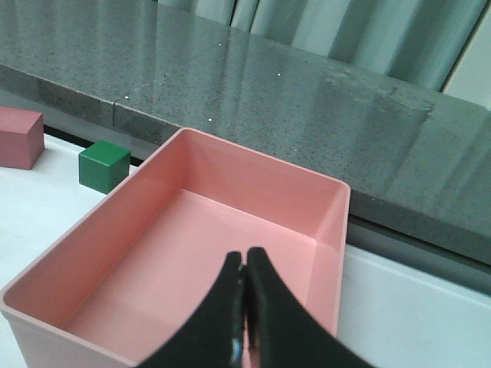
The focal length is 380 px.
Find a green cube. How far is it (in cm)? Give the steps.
Pixel: (104, 161)
Endpoints: (94, 188), (111, 144)
Span in pixels = sqrt((111 - 94)^2 + (188 - 144)^2) = 47 px
Actual span: about 6.6 cm
Distance from the camera = focal length * actual span / span in pixels = 380 * 6.6 / 47 = 53.4 cm
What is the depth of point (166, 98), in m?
0.595
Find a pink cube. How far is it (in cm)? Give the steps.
Pixel: (21, 126)
Endpoints: (22, 110), (22, 168)
Span in pixels = 168 - 110 = 58 px
Actual span: about 8.3 cm
Distance from the camera = focal length * actual span / span in pixels = 380 * 8.3 / 58 = 54.4 cm
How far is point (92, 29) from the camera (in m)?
0.773
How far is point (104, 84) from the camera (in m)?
0.581
